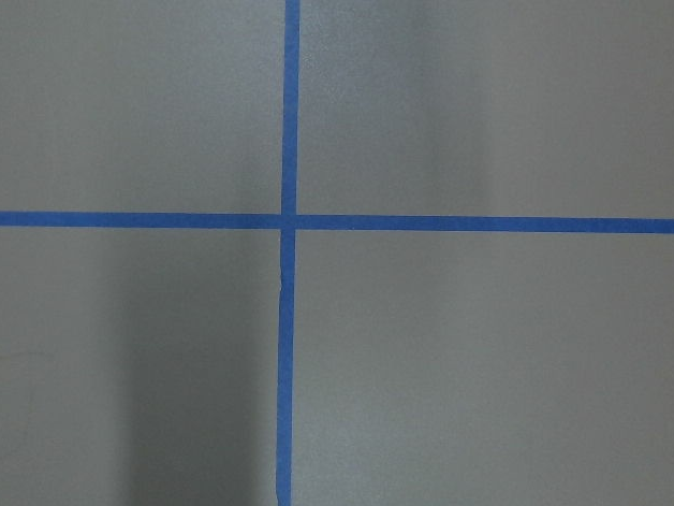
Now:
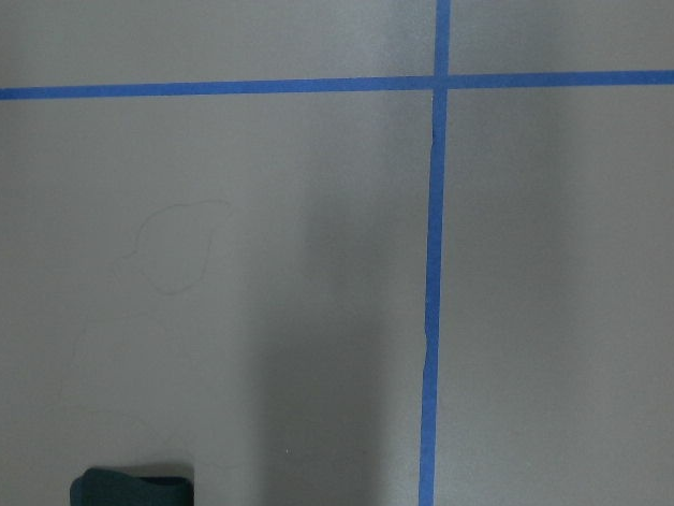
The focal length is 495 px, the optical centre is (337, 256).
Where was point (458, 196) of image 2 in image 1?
[310, 347]
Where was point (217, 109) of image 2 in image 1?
[37, 244]
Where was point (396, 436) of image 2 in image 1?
out of view
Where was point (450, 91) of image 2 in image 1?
[298, 231]
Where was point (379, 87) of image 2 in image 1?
[224, 226]
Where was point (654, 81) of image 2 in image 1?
[501, 229]
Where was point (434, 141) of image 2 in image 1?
[284, 287]
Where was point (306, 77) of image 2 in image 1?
[141, 212]
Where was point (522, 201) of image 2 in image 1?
[374, 353]
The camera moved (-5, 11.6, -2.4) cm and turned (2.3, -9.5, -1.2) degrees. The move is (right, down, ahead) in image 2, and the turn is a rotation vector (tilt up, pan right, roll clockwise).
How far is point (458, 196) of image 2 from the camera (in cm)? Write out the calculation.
Match in image 1: (310, 347)
Lens distortion: small
Without the rotation = (310, 347) rotated by (-2.3, 9.5, 1.2) degrees = (390, 368)
Parallax in y = 368 - 196 = 172 px
Pixels from centre = 368 - 256 = 112 px
Depth = (focal length · move down - pixels from centre · move ahead) / parallax = (495 · 11.6 - 112 · (-2.4)) / 172 = (5742 - (-268.8)) / 172 = 6010.8 / 172 = 34.9 cm
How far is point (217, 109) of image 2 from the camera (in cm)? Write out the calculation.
Match in image 1: (37, 244)
Lens distortion: small
Without the rotation = (37, 244) rotated by (-2.3, 9.5, 1.2) degrees = (140, 259)
Parallax in y = 259 - 109 = 150 px
Pixels from centre = 259 - 256 = 3 px
Depth = (focal length · move down - pixels from centre · move ahead) / parallax = (495 · 11.6 - 3 · (-2.4)) / 150 = (5742 - (-7.2)) / 150 = 5749.2 / 150 = 38.3 cm
